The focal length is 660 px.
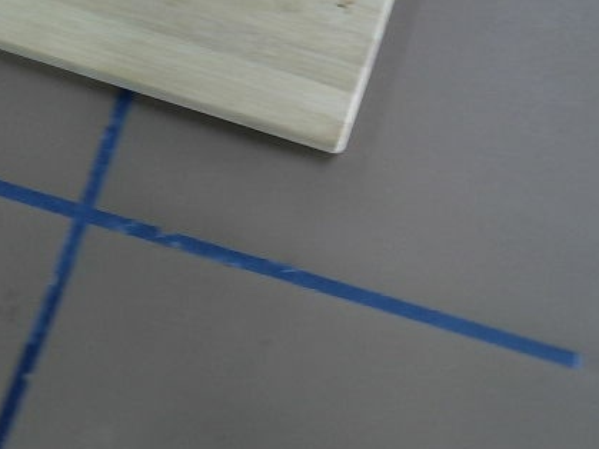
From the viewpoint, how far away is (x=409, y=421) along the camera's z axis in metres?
0.399

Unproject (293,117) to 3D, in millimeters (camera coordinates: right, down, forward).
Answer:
(-3, -66, 412)

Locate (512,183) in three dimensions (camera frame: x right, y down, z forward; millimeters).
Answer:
(138, -26, 421)

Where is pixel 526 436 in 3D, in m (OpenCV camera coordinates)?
(0.140, 0.131, 0.396)

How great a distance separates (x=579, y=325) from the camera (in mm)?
406

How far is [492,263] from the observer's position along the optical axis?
41.3 cm

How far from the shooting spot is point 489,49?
0.436 meters

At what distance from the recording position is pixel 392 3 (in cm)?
44.2

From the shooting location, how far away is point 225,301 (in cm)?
41.2

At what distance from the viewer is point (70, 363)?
0.407 meters

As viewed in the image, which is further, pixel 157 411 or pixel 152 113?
pixel 152 113

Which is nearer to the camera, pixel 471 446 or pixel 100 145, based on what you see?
pixel 471 446

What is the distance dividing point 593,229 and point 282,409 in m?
0.229

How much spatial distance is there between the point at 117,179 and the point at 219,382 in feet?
0.467

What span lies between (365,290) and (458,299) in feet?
0.193

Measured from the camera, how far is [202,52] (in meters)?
0.420

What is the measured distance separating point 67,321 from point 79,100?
0.140 m

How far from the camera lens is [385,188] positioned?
1.385ft

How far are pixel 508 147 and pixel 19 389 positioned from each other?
339 mm

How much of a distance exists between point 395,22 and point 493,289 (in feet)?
0.614
